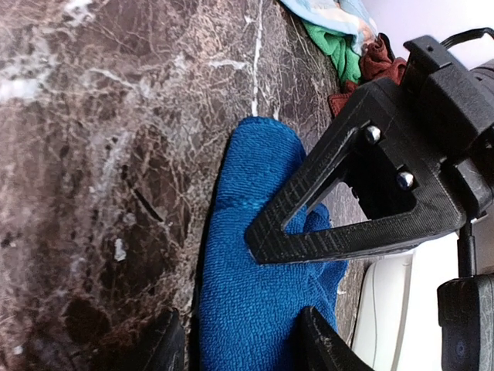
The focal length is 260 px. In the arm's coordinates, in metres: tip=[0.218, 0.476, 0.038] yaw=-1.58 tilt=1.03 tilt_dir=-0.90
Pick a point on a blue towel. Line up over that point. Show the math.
Blue towel: pixel (255, 308)
Going straight down, the gripper lands at: (240, 320)
Gap right in the picture ≈ -0.001 m
Gap up in the picture ≈ 0.007 m
Picture right, in the arm's axes = (cos(yaw), sin(yaw)) = (cos(-1.58), sin(-1.58)) = (-0.009, -1.000)
Picture up, in the arm's axes = (-sin(yaw), cos(yaw)) = (1.000, -0.009)
Move = gap right × picture right + gap up × picture up = -0.001 × (-0.009, -1.000) + 0.007 × (1.000, -0.009) = (0.007, 0.001) m
Goal = tip + move = (0.218, 0.476) + (0.007, 0.001) = (0.225, 0.477) m
Distance to move = √(0.007² + 0.001²) = 0.007 m
Lined up before the move (within 0.02 m)? 0.007 < 0.02, so yes
